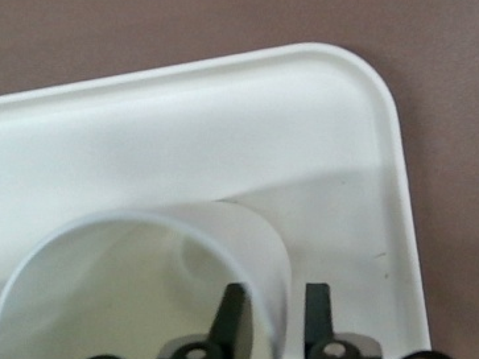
Is it a move to the right to line the TCP up with the cup @ (123, 281)? (yes/no)
no

Tell me the gap between the fingertips and the tray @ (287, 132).
69 mm

How far away along the pointing direction is the cup @ (123, 281) from the gripper fingertips?
24 mm

